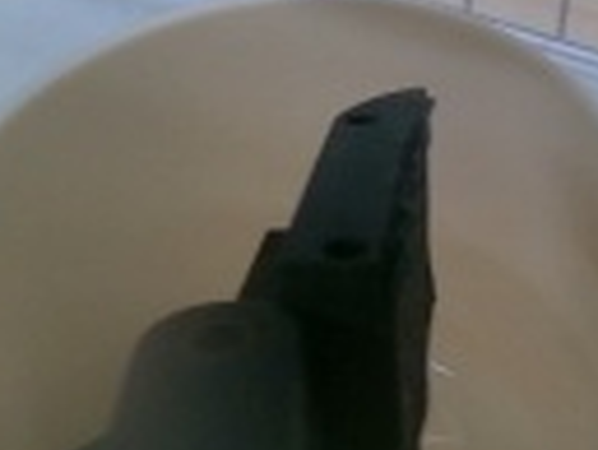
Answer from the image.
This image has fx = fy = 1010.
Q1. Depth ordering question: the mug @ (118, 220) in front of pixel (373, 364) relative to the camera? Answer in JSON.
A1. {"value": false}

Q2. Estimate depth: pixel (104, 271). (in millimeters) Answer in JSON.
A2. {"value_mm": 143}

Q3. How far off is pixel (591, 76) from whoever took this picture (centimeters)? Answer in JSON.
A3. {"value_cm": 23.7}

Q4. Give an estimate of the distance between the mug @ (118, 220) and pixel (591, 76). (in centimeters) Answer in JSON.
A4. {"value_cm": 13.9}

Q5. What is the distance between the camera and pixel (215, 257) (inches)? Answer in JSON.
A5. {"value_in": 6.0}

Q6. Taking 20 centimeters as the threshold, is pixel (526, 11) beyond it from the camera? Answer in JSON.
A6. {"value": true}

